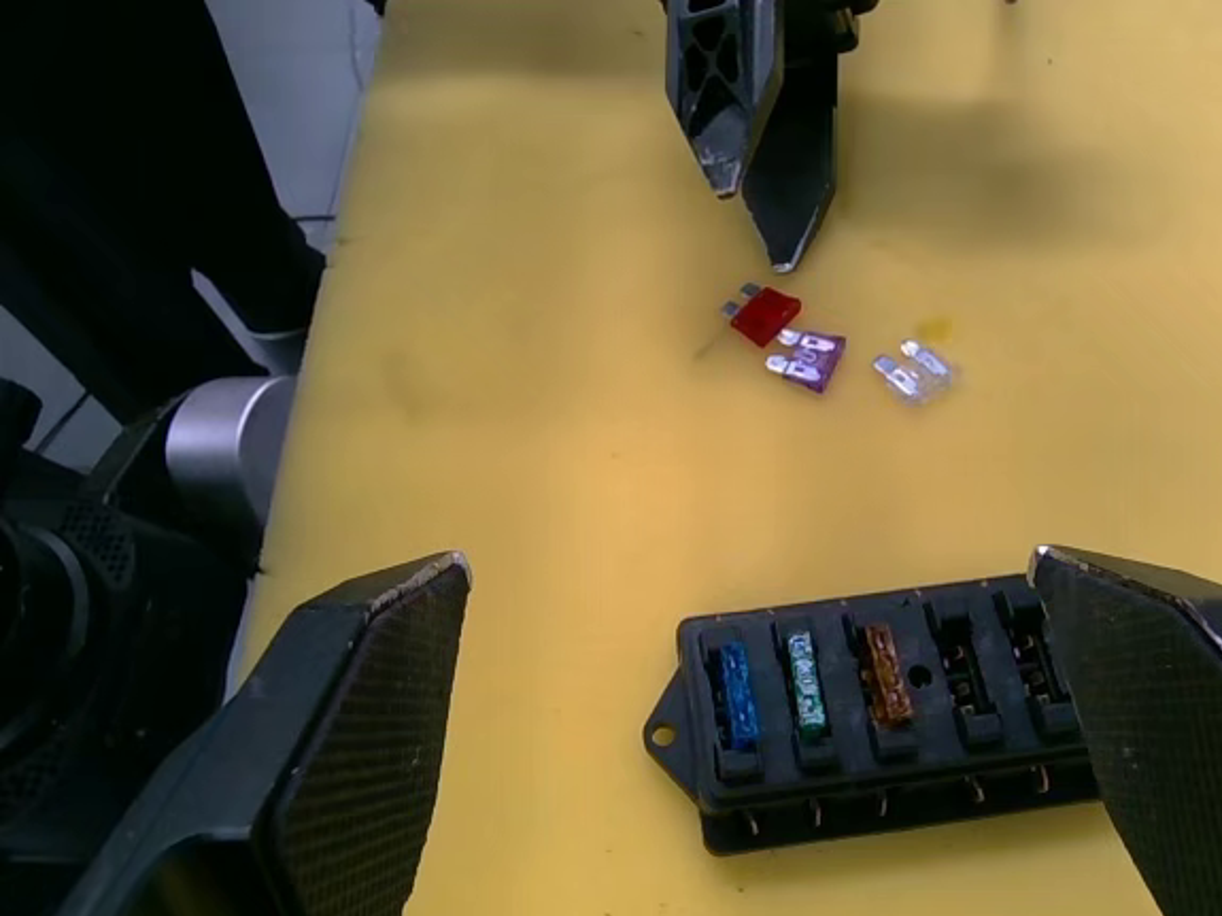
Query: Would a 30 mm gap between the fingers be too small for the purple fuse at (x=810, y=360)?
A: Yes
B: No
Result: B
Query: To put the red fuse at (x=768, y=309) at the green fuse at (x=810, y=702), which way in the frame must it move? Select up or down.
A: down
B: up
Result: A
Query: Using the blue fuse at (x=744, y=727) as the origin, is the red fuse at (x=768, y=309) up or down along the image's vertical axis?
A: down
B: up
Result: B
Query: In the camera image, is the purple fuse at (x=810, y=360) up or down from the blue fuse at (x=744, y=727)?
A: down
B: up
Result: B
Query: On the screen, to get to the red fuse at (x=768, y=309), which vertical direction does the brown fuse at (x=889, y=700) need to take?
A: up
B: down
Result: A
Query: Which way does the purple fuse at (x=810, y=360) need to move relative to the camera to reach the blue fuse at (x=744, y=727), farther or closer?
A: farther
B: closer
Result: B
